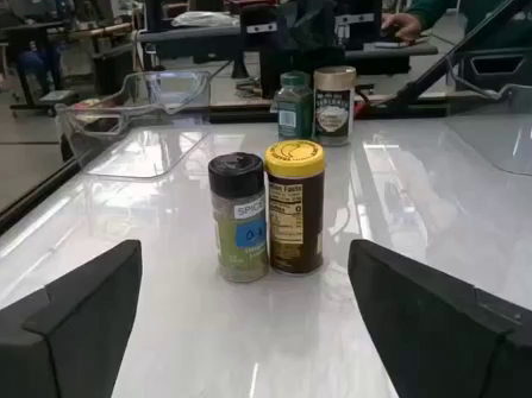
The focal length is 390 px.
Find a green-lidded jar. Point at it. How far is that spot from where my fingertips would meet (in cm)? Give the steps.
Where the fingertips would meet: at (247, 255), depth ≈ 11.0 cm
Green-lidded jar: at (294, 96), depth ≈ 59.3 cm
Forward = object depth - fingertip depth = 59.3 - 11.0 = 48.3 cm
Right of the fingertips ≈ 11.8 cm
Down from the fingertips ≈ -15.9 cm
Straight-line distance = √(forward² + right² + down²) = √(48.3² + 11.8² + (-15.9)²) = 52.2 cm
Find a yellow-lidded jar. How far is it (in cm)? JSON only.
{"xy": [294, 158], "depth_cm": 29.8}
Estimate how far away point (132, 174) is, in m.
0.572
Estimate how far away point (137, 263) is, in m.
0.101
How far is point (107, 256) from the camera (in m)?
0.093
